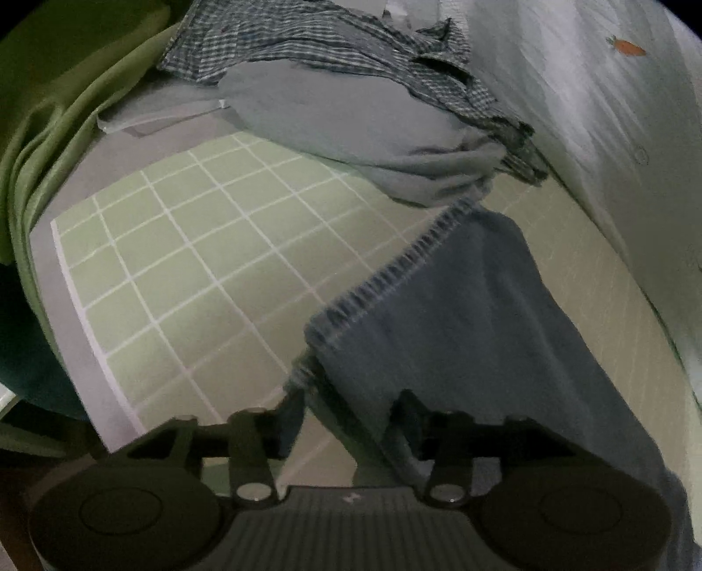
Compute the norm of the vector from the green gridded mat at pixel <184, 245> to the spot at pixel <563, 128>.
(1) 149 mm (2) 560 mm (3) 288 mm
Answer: (2) 560 mm
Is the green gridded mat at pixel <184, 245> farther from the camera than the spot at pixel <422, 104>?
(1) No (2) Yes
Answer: (1) No
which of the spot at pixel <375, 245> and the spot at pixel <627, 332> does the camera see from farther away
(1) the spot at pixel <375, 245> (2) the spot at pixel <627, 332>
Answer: (2) the spot at pixel <627, 332>
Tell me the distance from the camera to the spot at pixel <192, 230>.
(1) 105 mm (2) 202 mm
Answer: (2) 202 mm
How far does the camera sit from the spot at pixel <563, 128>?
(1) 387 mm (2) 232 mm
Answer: (1) 387 mm
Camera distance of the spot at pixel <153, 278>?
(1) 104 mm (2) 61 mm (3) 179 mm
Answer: (3) 179 mm
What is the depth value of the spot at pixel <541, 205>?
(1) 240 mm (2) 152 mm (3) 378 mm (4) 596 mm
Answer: (3) 378 mm
